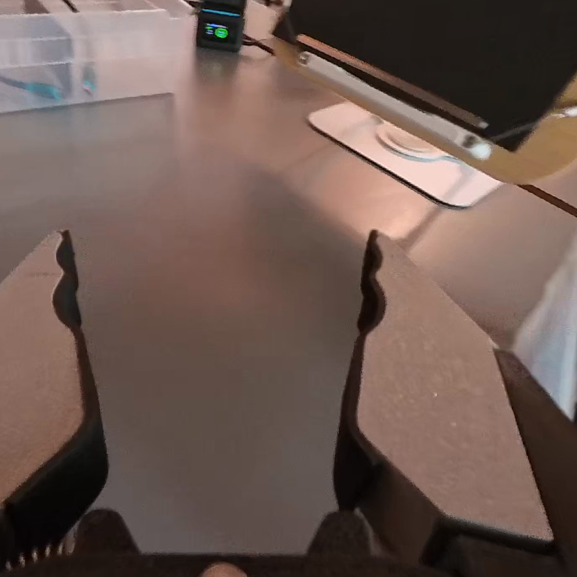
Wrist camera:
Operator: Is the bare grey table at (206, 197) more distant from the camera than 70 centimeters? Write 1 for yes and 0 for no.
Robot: 0
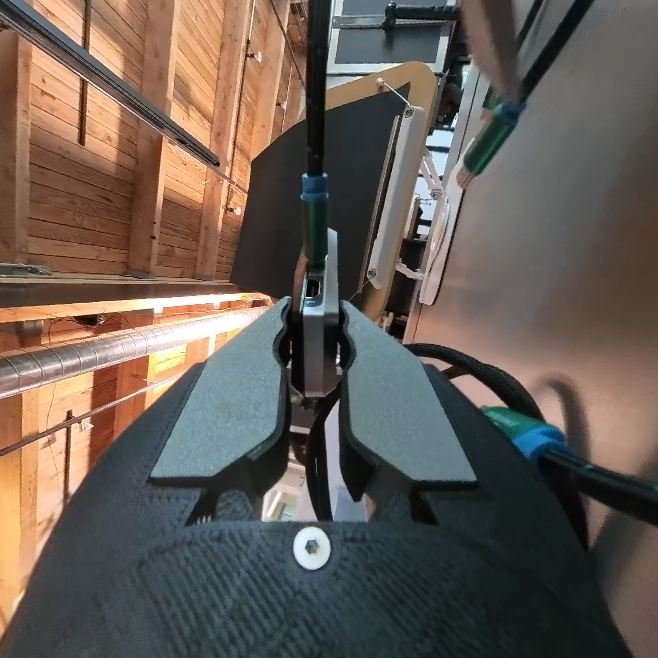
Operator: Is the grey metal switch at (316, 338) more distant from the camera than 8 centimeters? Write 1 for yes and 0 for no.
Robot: 1
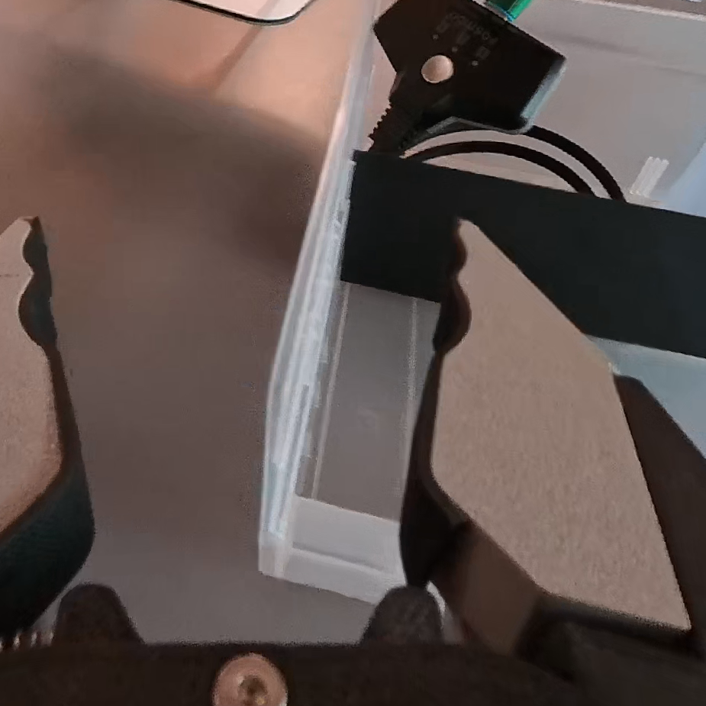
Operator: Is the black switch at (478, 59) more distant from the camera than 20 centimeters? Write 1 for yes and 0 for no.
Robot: 1
